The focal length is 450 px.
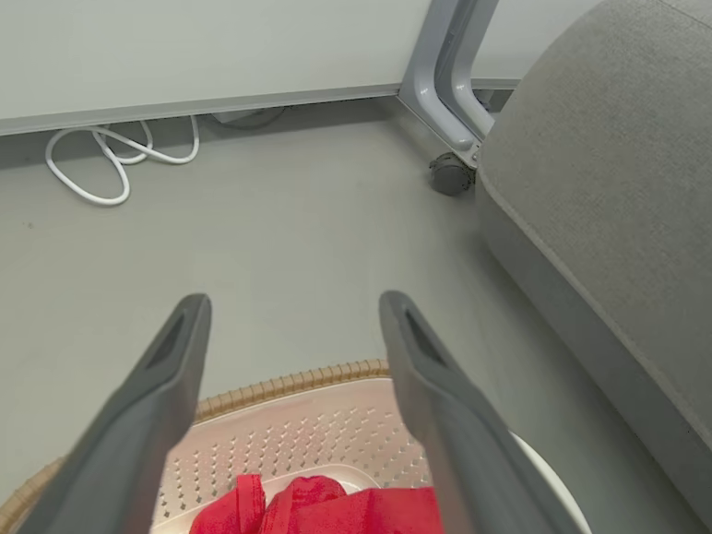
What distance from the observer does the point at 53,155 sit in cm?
54.6

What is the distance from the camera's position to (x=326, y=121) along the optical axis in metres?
0.751

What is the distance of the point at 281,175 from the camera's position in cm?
63.6

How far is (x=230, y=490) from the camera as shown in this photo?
0.329 meters

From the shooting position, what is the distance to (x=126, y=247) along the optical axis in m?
0.491

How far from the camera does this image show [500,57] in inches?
31.42

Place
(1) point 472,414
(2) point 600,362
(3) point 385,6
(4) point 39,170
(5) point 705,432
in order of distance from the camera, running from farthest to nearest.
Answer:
(3) point 385,6 > (4) point 39,170 > (2) point 600,362 > (5) point 705,432 > (1) point 472,414

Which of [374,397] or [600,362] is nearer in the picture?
[374,397]

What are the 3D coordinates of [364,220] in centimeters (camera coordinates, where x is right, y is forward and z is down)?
(1.2, 62.2, -6.3)

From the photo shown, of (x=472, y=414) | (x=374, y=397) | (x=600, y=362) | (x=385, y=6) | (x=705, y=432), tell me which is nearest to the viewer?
(x=472, y=414)

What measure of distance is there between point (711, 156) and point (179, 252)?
0.491 m

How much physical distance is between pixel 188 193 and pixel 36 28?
0.234m

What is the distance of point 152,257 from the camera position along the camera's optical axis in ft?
1.612

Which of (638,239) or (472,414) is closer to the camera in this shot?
(472,414)

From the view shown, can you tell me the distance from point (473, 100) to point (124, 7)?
1.717 feet

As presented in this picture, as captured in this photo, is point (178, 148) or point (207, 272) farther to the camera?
point (178, 148)

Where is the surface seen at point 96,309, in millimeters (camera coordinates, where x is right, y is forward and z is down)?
(-264, 434, 43)

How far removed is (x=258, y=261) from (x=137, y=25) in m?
0.289

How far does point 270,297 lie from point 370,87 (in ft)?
1.263

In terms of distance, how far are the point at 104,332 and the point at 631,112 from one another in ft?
1.666

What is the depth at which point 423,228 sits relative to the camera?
644 millimetres

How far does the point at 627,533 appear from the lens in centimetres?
43.4

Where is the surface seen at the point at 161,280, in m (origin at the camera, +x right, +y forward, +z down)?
(-0.212, 0.476, 0.015)
